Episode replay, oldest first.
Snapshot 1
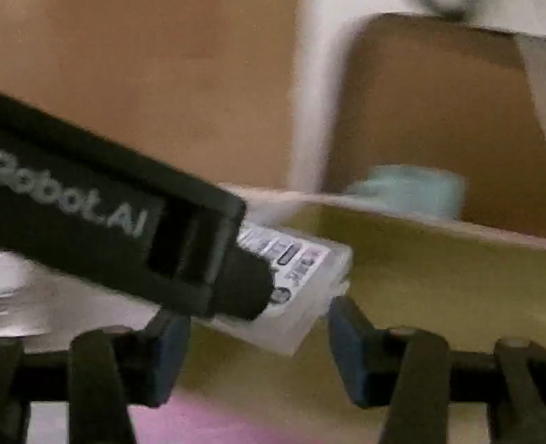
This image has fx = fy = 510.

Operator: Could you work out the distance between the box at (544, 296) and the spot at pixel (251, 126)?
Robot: 33.2 centimetres
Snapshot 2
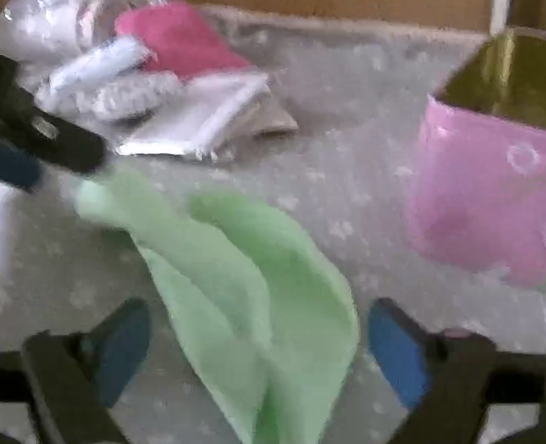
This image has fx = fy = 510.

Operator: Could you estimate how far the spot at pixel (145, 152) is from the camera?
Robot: 31.6 centimetres
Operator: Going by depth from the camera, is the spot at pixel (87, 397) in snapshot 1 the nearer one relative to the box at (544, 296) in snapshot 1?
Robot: yes
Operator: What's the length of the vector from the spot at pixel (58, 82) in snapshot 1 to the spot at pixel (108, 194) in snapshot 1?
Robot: 50.7 centimetres
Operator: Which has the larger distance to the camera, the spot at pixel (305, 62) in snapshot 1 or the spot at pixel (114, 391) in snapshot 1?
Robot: the spot at pixel (305, 62) in snapshot 1
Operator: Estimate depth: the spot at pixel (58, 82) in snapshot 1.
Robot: 51.3 centimetres
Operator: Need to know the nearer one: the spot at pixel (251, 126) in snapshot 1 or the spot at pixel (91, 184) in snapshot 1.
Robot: the spot at pixel (91, 184) in snapshot 1
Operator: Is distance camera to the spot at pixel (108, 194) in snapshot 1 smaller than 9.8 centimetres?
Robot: yes
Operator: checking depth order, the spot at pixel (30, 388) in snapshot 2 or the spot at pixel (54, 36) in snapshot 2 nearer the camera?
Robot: the spot at pixel (30, 388) in snapshot 2
